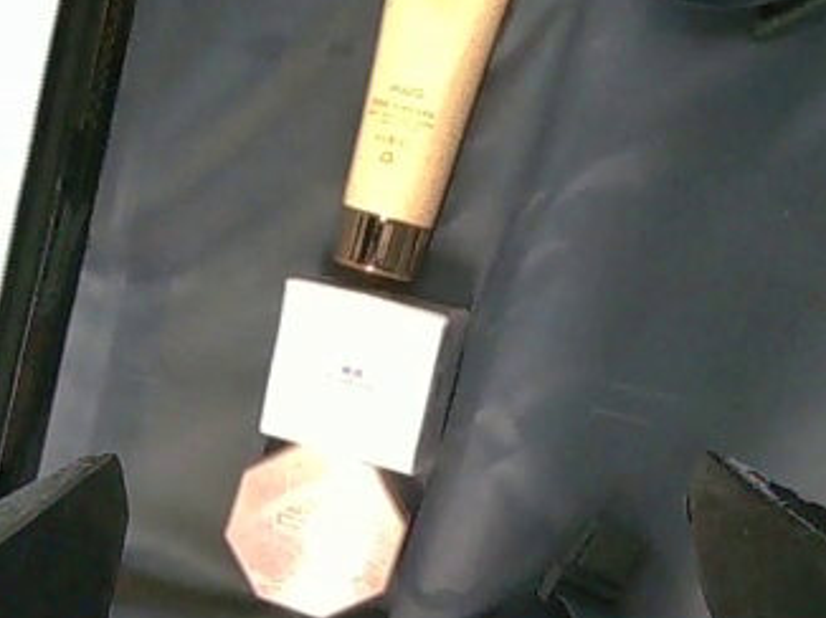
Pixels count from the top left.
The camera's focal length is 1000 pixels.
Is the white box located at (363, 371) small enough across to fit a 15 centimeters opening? yep
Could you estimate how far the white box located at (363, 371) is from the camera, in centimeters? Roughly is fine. Somewhere near 34 centimeters.
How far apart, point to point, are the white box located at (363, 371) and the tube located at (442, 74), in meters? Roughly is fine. Just about 0.11 meters.
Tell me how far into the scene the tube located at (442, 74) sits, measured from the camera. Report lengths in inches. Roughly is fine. Maybe 14 inches.
